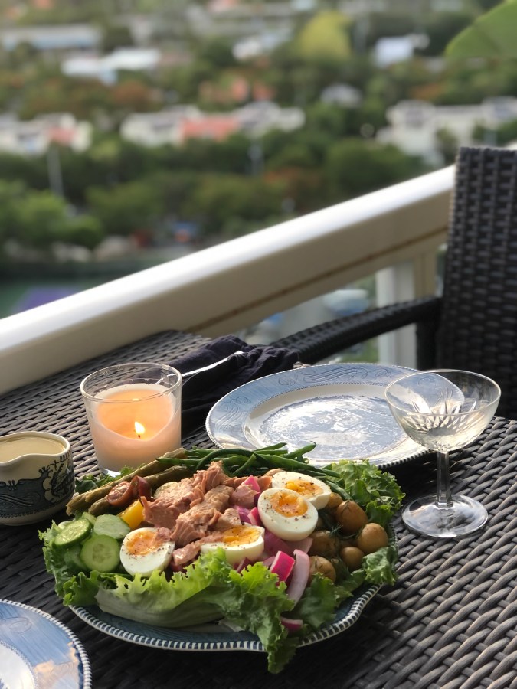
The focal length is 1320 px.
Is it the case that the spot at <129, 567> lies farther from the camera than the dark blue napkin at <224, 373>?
No
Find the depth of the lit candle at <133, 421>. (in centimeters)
121.1
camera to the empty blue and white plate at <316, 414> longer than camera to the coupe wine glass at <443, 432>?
Yes
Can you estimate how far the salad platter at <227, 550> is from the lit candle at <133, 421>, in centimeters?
24.7
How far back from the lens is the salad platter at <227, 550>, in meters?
0.998
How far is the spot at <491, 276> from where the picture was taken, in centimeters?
188.9
